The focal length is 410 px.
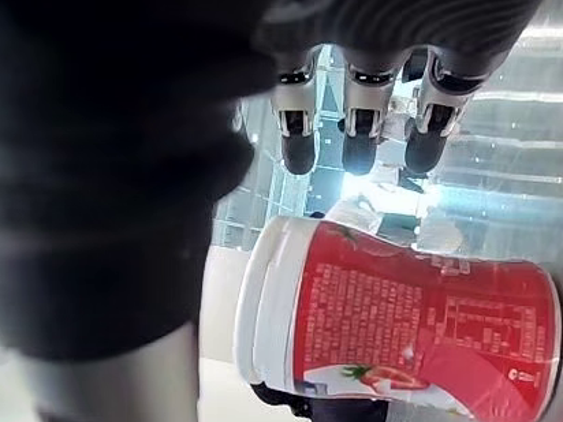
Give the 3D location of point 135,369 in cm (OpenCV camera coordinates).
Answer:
(-2.3, 2.5, 6.4)

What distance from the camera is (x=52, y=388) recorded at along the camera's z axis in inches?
2.49

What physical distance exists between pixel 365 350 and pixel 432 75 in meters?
0.084

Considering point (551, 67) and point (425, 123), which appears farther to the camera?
point (551, 67)

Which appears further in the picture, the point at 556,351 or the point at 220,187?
the point at 556,351

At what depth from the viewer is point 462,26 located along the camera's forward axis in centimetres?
8.3

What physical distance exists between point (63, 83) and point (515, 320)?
9.9 centimetres

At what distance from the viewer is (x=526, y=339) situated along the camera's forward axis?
9.0cm

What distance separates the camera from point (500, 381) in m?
0.090

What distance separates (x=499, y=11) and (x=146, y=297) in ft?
0.262

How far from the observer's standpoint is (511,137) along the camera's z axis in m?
0.234

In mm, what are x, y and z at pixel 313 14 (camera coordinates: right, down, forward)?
(6, -35, 78)

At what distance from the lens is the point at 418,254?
4.28 inches

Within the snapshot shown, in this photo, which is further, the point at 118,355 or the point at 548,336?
the point at 548,336

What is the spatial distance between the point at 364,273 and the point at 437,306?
1.9 centimetres

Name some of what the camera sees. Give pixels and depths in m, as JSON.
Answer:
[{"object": "red gum bottle", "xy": [403, 328], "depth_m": 0.096}]

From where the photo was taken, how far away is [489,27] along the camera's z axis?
8.3 centimetres

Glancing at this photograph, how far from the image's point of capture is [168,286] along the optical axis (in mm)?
62
